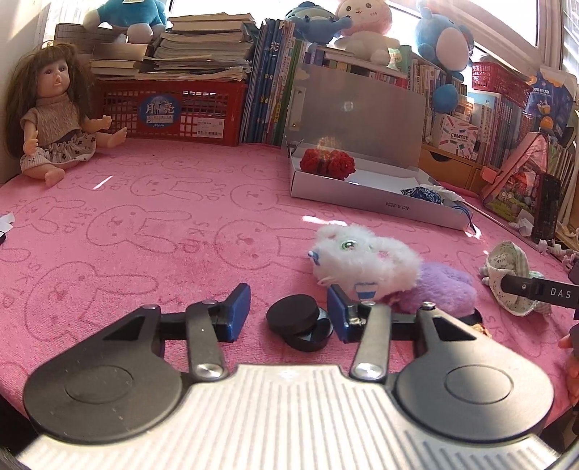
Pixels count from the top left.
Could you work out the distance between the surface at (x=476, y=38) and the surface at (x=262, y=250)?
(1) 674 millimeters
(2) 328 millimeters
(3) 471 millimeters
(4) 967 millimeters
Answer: 4
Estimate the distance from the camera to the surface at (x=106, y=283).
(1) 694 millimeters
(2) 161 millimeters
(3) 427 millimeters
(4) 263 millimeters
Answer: 2
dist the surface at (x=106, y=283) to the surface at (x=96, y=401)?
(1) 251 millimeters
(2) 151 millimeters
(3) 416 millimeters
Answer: 2
